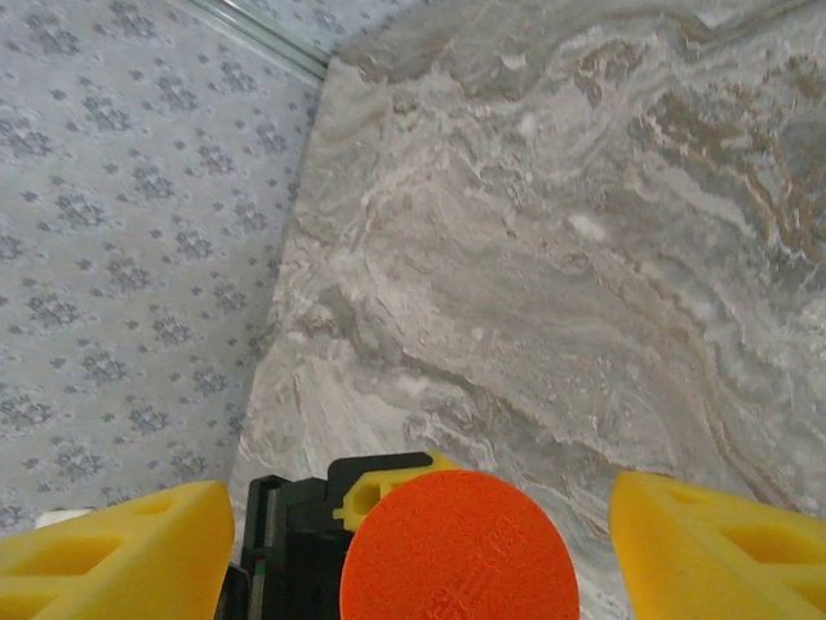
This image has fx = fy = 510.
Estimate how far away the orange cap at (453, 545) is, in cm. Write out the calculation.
Actual size ≈ 4.6 cm
Edges: (350, 545), (564, 545)
Size in pixels = 564 - 350 = 214 px
Depth = focal length * actual size / size in pixels = 510 * 4.6 / 214 = 11.0 cm
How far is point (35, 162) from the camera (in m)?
0.539
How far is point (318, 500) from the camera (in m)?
0.181
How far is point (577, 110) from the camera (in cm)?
37.2
